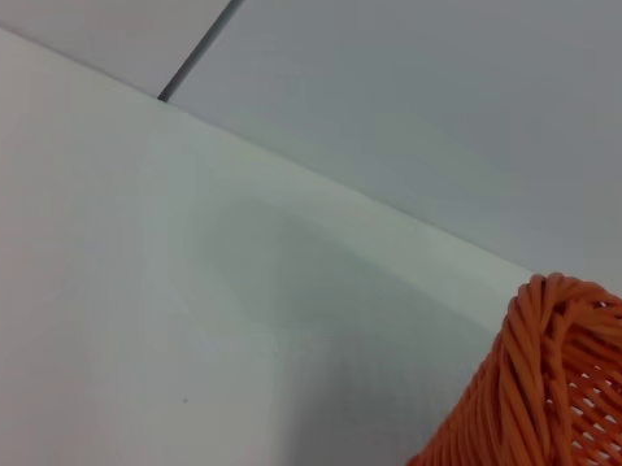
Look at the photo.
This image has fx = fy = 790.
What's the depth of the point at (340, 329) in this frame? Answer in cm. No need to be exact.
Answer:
34
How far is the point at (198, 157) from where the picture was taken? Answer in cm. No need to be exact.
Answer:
35
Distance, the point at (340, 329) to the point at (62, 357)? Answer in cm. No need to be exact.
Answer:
13
